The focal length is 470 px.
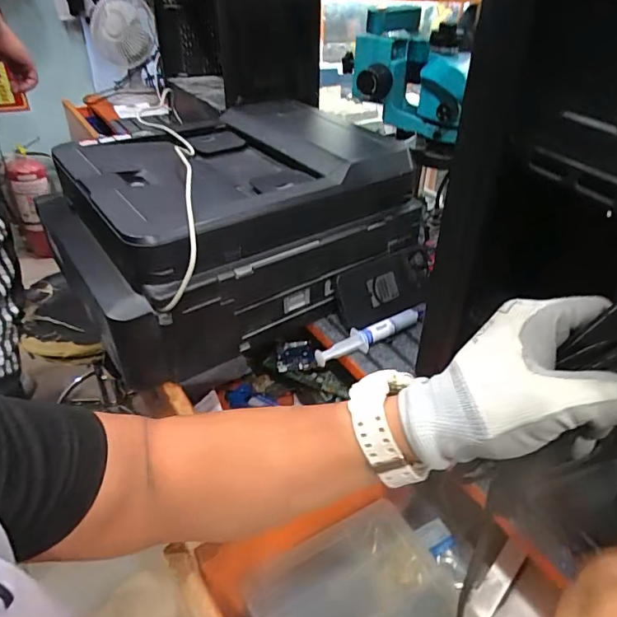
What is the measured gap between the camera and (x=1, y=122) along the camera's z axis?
7.499ft

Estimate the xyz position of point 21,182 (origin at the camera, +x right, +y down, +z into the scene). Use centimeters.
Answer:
(-131.8, -58.6, 221.5)

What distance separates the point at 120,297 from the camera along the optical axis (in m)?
0.488

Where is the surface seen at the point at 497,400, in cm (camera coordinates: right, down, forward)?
(10.4, 5.0, 25.1)

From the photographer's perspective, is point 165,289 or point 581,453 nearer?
point 581,453

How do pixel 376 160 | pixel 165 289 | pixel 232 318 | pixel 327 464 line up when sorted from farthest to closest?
pixel 376 160
pixel 232 318
pixel 165 289
pixel 327 464

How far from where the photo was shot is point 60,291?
124.2 cm

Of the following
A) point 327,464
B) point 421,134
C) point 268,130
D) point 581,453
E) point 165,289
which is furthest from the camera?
point 421,134

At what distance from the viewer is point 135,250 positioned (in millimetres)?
451

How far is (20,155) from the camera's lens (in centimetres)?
219.3

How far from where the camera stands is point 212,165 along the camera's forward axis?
65.5cm

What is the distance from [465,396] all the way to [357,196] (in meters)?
0.359

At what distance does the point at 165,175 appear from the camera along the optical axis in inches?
23.21

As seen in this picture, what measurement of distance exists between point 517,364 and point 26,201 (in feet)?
8.326

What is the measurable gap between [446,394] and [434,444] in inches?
1.17

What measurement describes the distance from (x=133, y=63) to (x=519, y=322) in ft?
5.686

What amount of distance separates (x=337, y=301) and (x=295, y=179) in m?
0.168

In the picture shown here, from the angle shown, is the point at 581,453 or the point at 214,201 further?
the point at 214,201

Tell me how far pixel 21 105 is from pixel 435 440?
2.596m

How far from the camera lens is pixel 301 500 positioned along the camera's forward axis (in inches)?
13.09

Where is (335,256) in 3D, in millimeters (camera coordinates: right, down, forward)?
(35, -66, 585)

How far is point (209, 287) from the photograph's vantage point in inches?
19.38
